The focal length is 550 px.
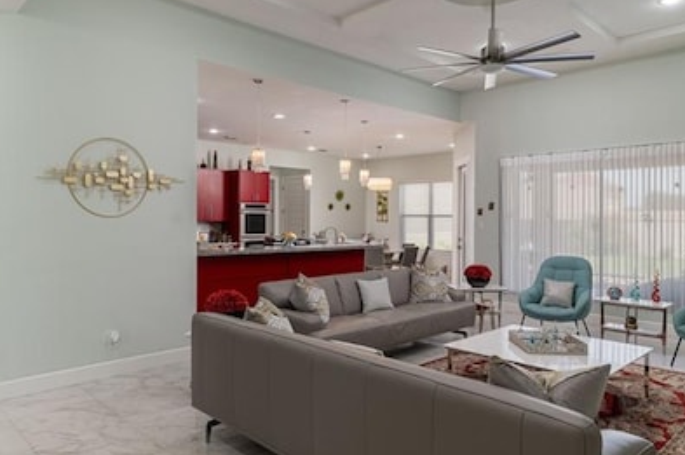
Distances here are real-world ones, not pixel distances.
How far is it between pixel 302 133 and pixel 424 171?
13.4 feet

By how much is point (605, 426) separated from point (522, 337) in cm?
82

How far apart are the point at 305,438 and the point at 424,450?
71 cm

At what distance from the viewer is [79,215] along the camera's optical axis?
423cm

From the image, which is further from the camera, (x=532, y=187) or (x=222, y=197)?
(x=222, y=197)

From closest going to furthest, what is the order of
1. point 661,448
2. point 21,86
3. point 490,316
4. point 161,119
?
point 661,448
point 21,86
point 161,119
point 490,316

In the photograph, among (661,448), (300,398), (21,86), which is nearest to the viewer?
(300,398)

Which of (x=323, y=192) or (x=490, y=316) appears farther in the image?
(x=323, y=192)

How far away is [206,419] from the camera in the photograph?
11.7 ft

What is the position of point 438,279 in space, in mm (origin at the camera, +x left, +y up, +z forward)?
(-1023, -555, 5873)

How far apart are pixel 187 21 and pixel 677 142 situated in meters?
5.32

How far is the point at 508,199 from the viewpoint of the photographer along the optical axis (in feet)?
24.8

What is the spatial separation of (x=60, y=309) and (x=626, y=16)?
5617 mm

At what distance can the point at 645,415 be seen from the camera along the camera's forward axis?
3.71m

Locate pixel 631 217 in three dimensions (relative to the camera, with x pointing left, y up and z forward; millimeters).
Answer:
(-3379, 128, 6435)

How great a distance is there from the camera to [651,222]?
6.29 m

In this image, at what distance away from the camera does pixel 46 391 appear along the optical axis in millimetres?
4048

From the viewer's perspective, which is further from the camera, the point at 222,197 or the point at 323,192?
the point at 323,192

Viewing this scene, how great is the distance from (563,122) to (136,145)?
521 centimetres

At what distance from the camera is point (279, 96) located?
21.2ft

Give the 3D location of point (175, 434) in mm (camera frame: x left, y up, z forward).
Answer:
(1009, -1247, 3306)

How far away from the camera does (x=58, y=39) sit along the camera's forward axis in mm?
4064

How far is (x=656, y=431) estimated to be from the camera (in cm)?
345
